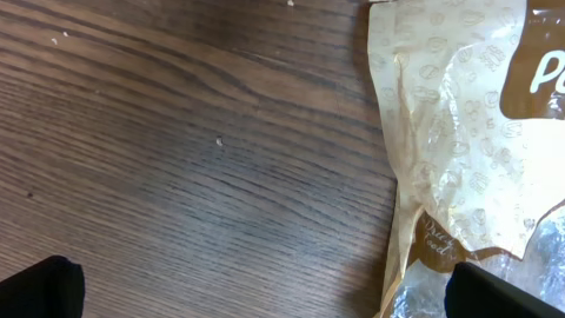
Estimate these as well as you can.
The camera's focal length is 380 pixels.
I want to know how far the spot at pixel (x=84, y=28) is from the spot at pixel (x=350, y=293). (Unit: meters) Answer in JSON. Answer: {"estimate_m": 0.169}
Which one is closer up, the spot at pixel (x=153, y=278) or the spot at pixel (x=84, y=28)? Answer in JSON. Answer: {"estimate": "spot at pixel (x=84, y=28)"}
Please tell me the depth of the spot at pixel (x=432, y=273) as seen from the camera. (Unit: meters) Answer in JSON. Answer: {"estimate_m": 0.151}
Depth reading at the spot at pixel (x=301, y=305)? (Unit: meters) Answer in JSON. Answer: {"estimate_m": 0.196}
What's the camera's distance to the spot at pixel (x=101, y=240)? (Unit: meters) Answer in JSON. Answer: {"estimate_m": 0.192}
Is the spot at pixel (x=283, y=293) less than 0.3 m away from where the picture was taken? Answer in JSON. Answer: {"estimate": true}
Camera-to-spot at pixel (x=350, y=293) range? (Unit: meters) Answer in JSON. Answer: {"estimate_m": 0.190}
